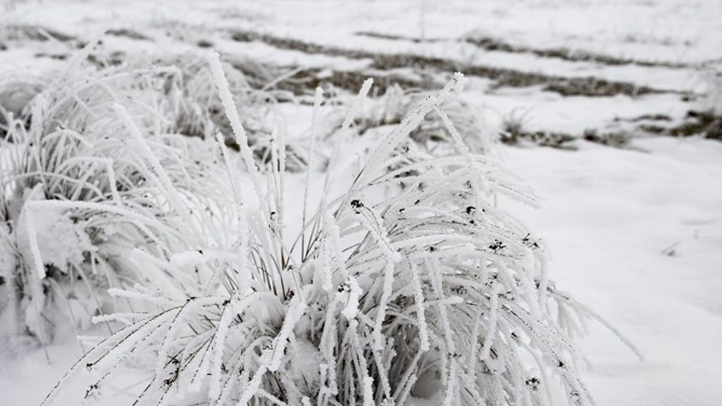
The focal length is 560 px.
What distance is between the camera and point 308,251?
119 centimetres

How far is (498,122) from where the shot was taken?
15.3ft

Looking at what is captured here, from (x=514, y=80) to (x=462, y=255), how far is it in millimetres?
5845

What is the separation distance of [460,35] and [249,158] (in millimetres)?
10483

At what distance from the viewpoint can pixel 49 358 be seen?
1.39 meters

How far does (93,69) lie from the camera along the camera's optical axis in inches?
79.4

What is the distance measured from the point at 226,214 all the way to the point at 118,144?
14.5 inches

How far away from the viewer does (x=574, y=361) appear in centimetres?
107

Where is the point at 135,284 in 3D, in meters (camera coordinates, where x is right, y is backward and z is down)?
(-0.43, -1.01, 0.16)

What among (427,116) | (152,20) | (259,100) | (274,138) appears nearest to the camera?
(274,138)

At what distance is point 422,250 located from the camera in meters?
1.05

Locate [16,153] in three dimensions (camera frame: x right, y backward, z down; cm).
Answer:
(-109, -168, -16)

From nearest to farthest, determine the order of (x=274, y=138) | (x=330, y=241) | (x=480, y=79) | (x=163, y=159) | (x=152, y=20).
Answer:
(x=330, y=241)
(x=274, y=138)
(x=163, y=159)
(x=480, y=79)
(x=152, y=20)

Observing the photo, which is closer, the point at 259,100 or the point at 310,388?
the point at 310,388

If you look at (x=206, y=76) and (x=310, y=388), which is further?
(x=206, y=76)

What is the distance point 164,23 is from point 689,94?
334 inches

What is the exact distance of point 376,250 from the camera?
1.06 metres

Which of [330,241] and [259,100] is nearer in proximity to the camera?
[330,241]

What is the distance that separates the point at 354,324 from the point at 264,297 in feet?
0.64

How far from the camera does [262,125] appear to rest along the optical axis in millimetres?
3593

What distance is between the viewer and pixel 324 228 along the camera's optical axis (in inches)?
44.5

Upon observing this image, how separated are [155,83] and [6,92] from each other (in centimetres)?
172

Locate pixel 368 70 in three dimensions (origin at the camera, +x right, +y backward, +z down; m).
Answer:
(0.07, -6.60, -1.52)
